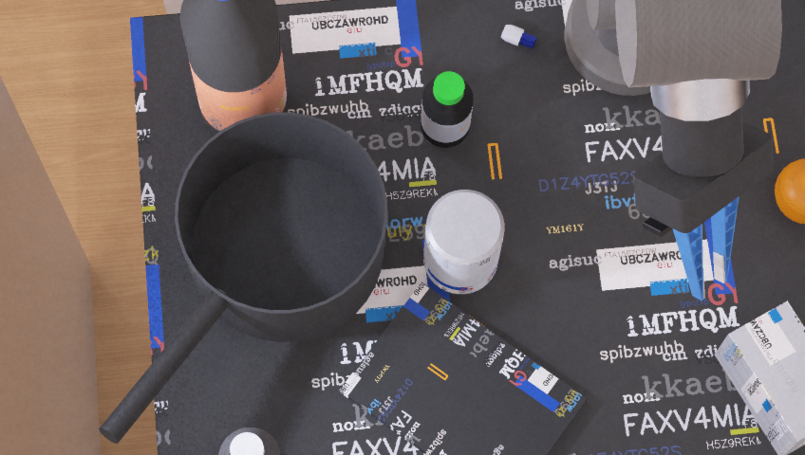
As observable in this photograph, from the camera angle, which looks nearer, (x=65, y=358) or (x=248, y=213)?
(x=248, y=213)

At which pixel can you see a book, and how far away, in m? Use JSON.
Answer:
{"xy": [459, 385], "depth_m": 1.854}

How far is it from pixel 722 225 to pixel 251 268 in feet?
1.692

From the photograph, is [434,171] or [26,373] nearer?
[434,171]

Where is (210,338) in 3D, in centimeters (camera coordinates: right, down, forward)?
(-18.8, 10.9, 187.6)

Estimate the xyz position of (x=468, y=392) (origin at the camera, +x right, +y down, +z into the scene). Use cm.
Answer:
(6.4, 16.0, 185.2)

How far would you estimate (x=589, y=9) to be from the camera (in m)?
1.860

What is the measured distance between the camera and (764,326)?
1.806m

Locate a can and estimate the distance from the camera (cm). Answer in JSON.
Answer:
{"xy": [462, 241], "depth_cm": 179.6}

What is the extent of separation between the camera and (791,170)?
1886 millimetres

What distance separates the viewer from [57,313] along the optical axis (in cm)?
239.5

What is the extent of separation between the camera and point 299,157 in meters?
1.928

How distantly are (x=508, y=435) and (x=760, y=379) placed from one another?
0.805ft

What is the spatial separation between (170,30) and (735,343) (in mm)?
659

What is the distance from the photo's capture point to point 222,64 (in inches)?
68.07

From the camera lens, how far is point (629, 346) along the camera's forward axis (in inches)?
74.01

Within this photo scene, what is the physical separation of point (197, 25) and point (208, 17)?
0.060 feet

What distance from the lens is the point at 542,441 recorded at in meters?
1.838
